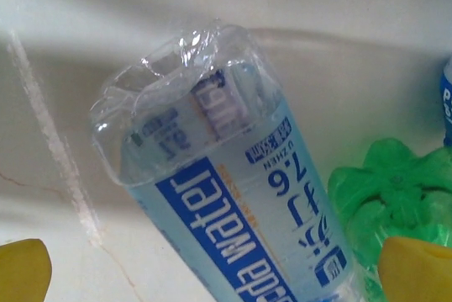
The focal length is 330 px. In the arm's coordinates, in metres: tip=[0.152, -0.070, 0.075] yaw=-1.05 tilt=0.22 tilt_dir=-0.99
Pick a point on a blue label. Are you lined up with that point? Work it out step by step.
Blue label: at (197, 193)
Going straight down, the gripper lands at: (210, 245)
Offset right in the picture ≈ -0.003 m
Offset up in the picture ≈ 0.019 m
Picture right, in the arm's axes = (cos(yaw), sin(yaw)) = (cos(-1.05), sin(-1.05)) = (0.498, -0.867)
Picture up, in the arm's axes = (-sin(yaw), cos(yaw)) = (0.867, 0.498)
Move = offset right × picture right + offset up × picture up = -0.003 × (0.498, -0.867) + 0.019 × (0.867, 0.498) = (0.015, 0.012) m
Target = tip + move = (0.152, -0.070) + (0.015, 0.012) = (0.167, -0.058) m
Distance to move = √(0.015² + 0.012²) = 0.019 m
Lined up (within 0.02 m)? 0.019 < 0.02, so yes
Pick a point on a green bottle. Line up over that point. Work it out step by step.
Green bottle: at (402, 193)
Going straight down, the gripper lands at: (210, 245)
Offset right in the picture ≈ 0.082 m
Offset up in the picture ≈ -0.006 m (measured parallel to the ground, though from here the point appears above the landing spot)
Picture right, in the arm's axes = (cos(yaw), sin(yaw)) = (cos(-1.05), sin(-1.05)) = (0.498, -0.867)
Picture up, in the arm's axes = (-sin(yaw), cos(yaw)) = (0.867, 0.498)
Move = offset right × picture right + offset up × picture up = 0.082 × (0.498, -0.867) + (-0.006) × (0.867, 0.498) = (0.036, -0.074) m
Target = tip + move = (0.152, -0.070) + (0.036, -0.074) = (0.188, -0.144) m
Distance to move = √(0.036² + (-0.074)²) = 0.082 m
Lined up before the move (within 0.02 m)? 0.082 ≥ 0.02, so no
